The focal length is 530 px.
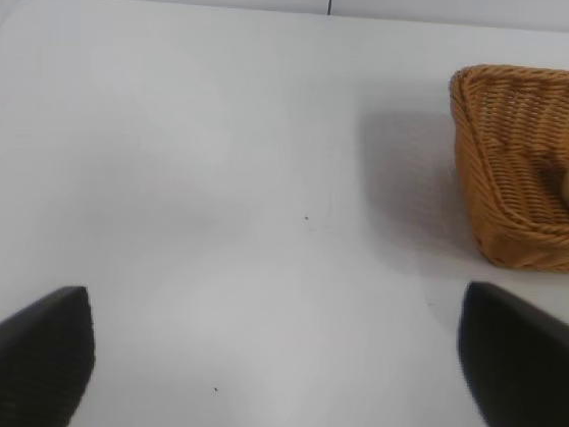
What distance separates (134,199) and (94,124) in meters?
0.109

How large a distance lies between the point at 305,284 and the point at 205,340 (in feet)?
0.298

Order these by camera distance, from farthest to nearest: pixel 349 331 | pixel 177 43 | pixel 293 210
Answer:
pixel 177 43 > pixel 293 210 > pixel 349 331

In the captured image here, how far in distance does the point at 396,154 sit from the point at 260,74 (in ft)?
0.596

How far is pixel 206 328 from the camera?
39.3 centimetres

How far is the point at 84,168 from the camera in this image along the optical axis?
0.488 m

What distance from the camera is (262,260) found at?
0.436 m

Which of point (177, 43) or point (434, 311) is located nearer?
point (434, 311)

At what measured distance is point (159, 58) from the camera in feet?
1.963

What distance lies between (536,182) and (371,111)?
0.177m

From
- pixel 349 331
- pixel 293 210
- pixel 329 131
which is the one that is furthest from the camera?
pixel 329 131

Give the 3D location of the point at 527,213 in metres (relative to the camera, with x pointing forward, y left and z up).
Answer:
(0.458, -0.210, 0.000)

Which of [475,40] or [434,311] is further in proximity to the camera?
[475,40]

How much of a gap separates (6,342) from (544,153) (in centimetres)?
52.8

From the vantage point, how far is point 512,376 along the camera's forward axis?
103 mm

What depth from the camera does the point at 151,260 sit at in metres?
0.429

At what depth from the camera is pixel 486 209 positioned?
0.384m

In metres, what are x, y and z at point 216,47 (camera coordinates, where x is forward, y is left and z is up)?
(0.619, 0.080, 0.195)

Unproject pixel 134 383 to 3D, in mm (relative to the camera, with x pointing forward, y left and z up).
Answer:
(364, 103, -117)

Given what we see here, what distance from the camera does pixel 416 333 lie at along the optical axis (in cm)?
40.3

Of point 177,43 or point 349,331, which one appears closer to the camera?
point 349,331

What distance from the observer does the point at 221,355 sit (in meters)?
0.380

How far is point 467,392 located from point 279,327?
0.141 meters
